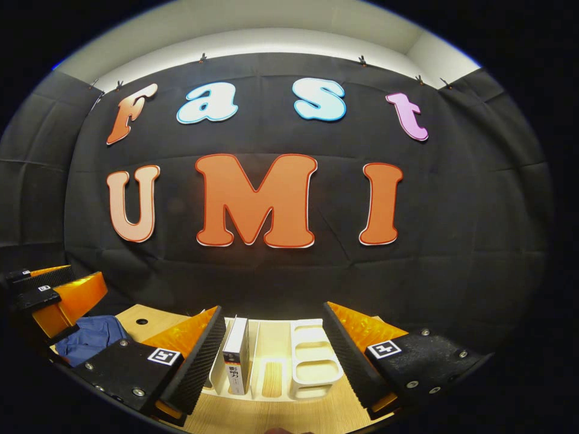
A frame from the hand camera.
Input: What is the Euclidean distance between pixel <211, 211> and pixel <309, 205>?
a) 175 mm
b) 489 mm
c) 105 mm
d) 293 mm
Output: d
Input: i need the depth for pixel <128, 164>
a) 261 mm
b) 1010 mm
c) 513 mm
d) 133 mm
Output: c
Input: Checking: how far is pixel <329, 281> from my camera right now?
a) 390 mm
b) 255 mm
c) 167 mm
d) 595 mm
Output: d
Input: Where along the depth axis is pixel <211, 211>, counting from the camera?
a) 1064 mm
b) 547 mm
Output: b
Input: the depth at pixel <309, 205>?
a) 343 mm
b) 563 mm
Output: b
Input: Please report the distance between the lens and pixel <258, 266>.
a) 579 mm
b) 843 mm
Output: a
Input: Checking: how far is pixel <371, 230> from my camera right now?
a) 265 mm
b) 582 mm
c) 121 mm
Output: b
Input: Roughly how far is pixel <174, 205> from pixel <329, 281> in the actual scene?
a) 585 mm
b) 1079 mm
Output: a
